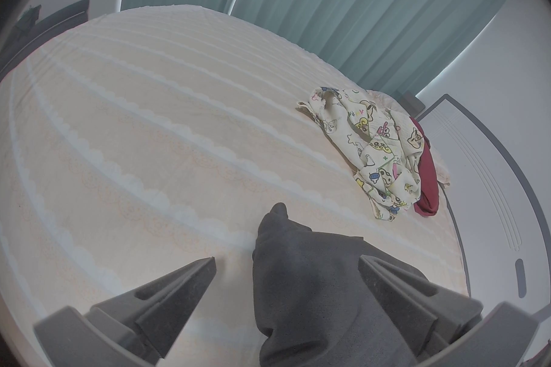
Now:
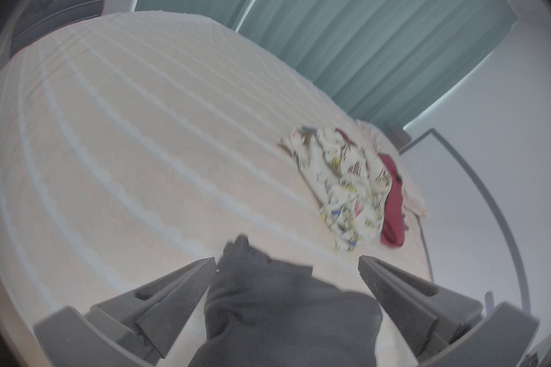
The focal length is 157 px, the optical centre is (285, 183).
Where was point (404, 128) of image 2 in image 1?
[417, 96]
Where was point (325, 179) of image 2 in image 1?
[356, 142]
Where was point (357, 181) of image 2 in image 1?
[389, 143]
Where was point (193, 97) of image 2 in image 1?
[196, 68]
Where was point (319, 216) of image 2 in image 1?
[355, 182]
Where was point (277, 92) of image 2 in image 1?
[284, 62]
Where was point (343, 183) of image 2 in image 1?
[376, 145]
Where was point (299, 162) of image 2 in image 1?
[324, 125]
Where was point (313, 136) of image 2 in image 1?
[334, 97]
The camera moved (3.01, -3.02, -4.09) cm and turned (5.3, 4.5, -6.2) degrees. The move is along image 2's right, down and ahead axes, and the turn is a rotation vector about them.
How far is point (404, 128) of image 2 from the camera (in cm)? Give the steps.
In image 1: (417, 96)
Lens distortion: too large to triangulate
Depth by eye ≈ 127.4 cm
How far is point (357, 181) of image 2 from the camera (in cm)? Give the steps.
In image 1: (389, 143)
Lens distortion: too large to triangulate
Depth by eye ≈ 34.6 cm
